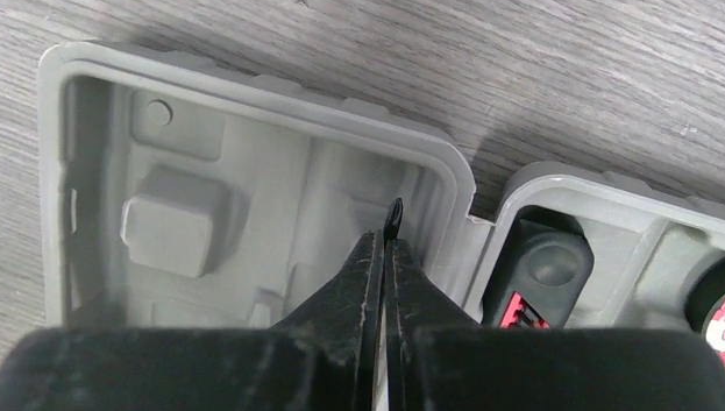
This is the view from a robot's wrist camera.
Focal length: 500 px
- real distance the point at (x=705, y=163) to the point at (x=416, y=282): 10.0 centimetres.
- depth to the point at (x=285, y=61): 14.9 centimetres.
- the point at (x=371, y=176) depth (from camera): 15.4 centimetres.
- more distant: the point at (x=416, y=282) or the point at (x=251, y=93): The point at (x=251, y=93).
